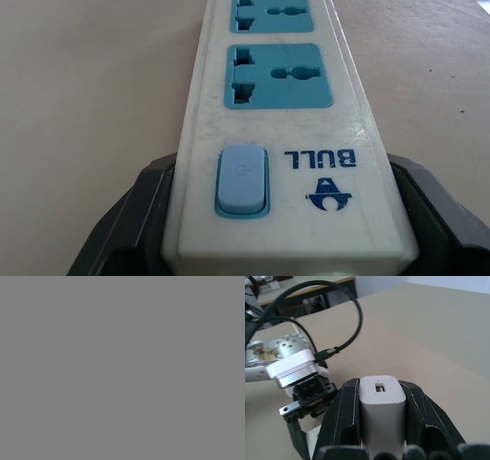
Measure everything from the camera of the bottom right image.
estimated 3D distance, the white charger at (382, 404) to point (371, 444): 23 millimetres.
distance from camera to the white charger at (382, 404): 70 millimetres.
point (314, 439) vs point (371, 444) nearer camera: Point (371, 444).
point (294, 290) depth: 184 millimetres.
more remote of point (296, 409) and point (384, 409): Point (296, 409).
point (417, 408) depth value: 65 millimetres.
distance point (314, 439) to point (294, 290): 178 millimetres.
